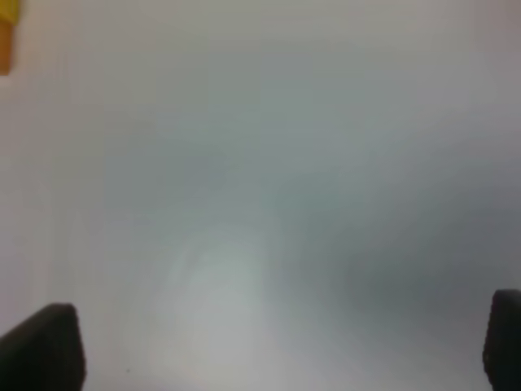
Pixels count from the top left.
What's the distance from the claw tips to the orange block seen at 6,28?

34.5 centimetres

